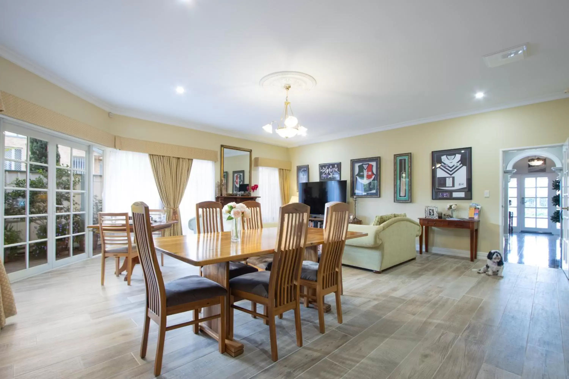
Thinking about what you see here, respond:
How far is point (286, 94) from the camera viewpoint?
425cm

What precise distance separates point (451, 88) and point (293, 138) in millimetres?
4062

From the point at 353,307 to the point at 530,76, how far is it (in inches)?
143

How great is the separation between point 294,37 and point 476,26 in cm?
165

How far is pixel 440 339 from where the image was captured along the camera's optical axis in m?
2.17

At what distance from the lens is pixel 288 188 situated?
7.94 metres

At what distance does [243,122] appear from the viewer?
19.3 ft

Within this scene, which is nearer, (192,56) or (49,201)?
(192,56)

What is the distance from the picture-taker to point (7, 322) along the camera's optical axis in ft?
7.89

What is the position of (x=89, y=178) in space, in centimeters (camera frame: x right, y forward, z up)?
(-318, 471, 19)

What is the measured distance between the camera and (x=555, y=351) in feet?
6.59

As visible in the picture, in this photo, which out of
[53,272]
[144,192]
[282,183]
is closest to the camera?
[53,272]

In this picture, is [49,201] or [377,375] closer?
[377,375]

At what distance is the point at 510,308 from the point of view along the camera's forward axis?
2.77m

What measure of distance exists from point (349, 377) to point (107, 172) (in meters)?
4.91

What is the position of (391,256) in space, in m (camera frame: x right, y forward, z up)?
(1.56, 4.20, -0.97)

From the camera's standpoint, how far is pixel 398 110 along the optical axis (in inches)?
200

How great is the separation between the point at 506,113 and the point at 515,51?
2138 mm

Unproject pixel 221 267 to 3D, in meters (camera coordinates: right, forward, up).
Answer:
(-0.47, 2.13, -0.57)

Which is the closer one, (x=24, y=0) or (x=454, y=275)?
(x=24, y=0)

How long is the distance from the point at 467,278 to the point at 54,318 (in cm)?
458

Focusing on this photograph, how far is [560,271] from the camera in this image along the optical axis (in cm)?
414

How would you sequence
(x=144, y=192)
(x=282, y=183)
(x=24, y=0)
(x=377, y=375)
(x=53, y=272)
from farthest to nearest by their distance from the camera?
(x=282, y=183) → (x=144, y=192) → (x=53, y=272) → (x=24, y=0) → (x=377, y=375)
